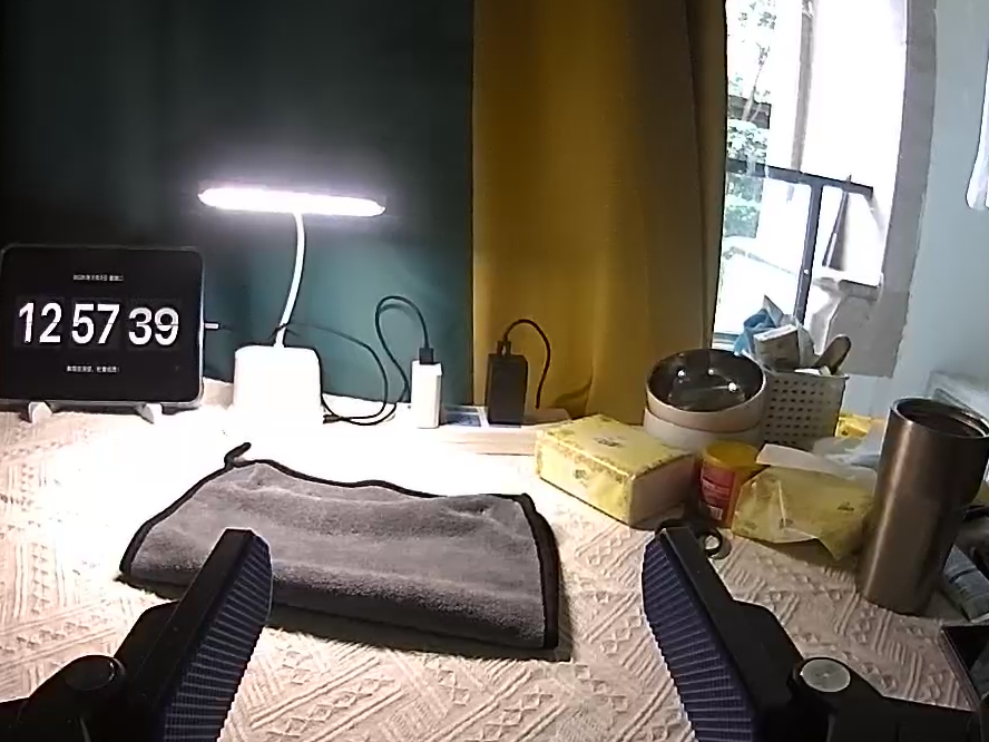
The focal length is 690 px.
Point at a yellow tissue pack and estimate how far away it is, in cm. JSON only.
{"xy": [610, 464], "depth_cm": 56.9}
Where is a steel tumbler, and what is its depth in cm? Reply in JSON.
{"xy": [932, 459], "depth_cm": 39.0}
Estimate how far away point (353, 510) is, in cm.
51.5
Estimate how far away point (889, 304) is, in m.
2.13
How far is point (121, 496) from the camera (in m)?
0.52
